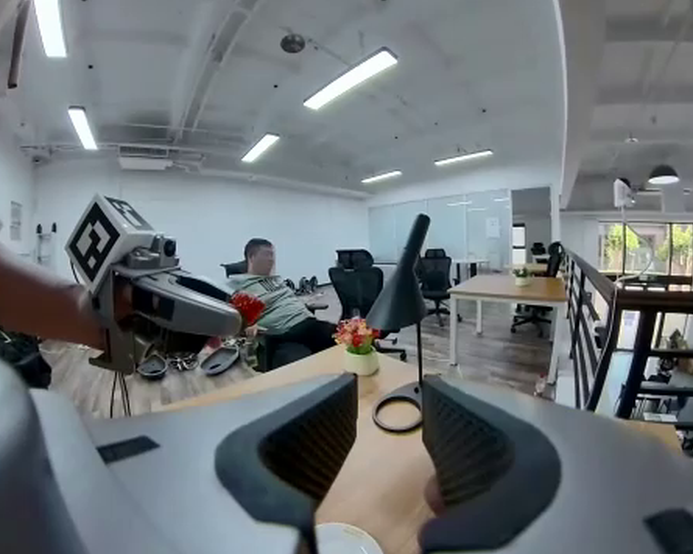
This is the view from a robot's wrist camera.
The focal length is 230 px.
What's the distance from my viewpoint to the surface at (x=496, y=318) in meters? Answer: 3.04 m
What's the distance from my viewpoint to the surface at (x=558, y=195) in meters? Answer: 3.37 m
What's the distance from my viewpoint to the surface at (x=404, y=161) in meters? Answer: 5.79 m
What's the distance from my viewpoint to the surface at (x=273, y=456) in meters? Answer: 0.06 m
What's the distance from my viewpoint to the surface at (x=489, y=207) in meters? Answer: 4.49 m
